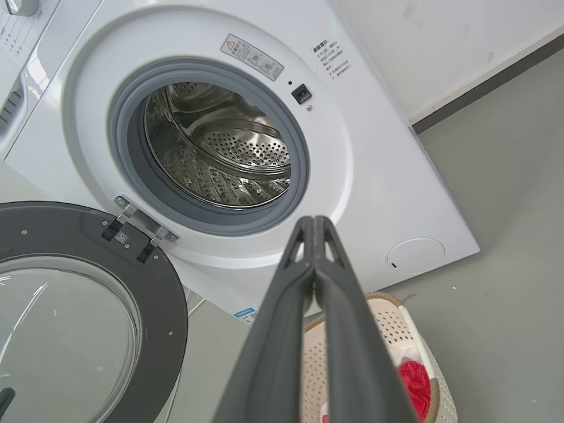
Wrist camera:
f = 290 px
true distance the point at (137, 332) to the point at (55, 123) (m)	0.385
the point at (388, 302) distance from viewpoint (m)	0.495
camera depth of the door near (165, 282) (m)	0.606
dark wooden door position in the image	Not in frame.
